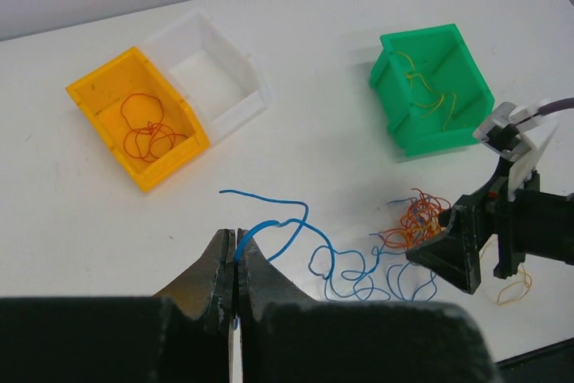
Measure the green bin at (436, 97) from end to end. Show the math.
Physical size ~ 18.5 cm
Edge pixels: (409, 31), (452, 147)
Size in the image = sqrt((452 - 409)**2 + (147 - 31)**2) = 124 px
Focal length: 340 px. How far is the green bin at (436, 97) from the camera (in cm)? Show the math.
Distance = focal length * physical size / size in the image = 340 * 18.5 / 124 = 50.7 cm
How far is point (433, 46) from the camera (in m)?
0.53
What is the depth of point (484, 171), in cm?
52.1
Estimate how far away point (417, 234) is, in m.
0.49
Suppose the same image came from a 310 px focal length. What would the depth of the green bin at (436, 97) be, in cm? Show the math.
Distance = focal length * physical size / size in the image = 310 * 18.5 / 124 = 46.2 cm
